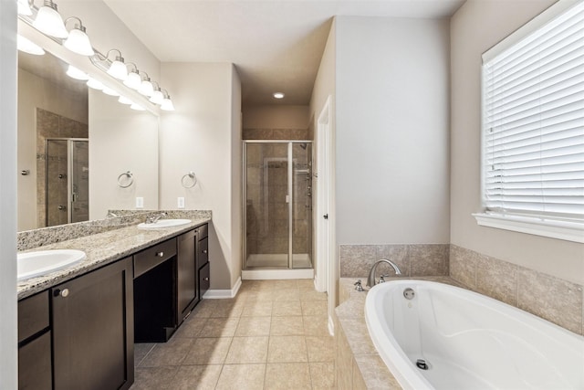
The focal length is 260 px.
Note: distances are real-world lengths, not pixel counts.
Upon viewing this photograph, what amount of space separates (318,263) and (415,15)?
252 cm

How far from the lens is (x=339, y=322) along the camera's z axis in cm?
136

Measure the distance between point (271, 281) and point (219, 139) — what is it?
6.24 feet

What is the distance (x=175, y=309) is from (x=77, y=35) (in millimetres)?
1991

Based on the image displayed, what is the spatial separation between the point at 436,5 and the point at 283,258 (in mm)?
3110

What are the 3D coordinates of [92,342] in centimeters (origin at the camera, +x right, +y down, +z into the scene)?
(-93, 69, 121)

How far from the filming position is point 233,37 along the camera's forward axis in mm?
2393

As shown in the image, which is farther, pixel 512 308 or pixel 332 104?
pixel 332 104

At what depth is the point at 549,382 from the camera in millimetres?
1088

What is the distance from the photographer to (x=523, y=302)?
140cm

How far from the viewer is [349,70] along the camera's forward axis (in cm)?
199

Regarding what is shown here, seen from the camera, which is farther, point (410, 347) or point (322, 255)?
point (322, 255)

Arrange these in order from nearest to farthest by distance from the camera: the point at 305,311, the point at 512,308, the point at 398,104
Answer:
the point at 512,308 < the point at 398,104 < the point at 305,311

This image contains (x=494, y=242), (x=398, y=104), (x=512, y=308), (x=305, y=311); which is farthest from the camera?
(x=305, y=311)

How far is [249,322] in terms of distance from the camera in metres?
2.32

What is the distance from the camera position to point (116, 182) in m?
2.22

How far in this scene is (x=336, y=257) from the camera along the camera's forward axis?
79.4 inches

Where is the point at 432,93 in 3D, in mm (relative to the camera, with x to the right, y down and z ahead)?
(1102, -792, 2029)

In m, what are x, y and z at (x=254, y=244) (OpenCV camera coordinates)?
(-0.54, 0.70, 3.69)

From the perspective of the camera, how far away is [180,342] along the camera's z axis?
6.64ft

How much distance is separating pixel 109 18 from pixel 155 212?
1699 millimetres

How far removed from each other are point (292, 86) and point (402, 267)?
269 centimetres

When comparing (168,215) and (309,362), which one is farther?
(168,215)
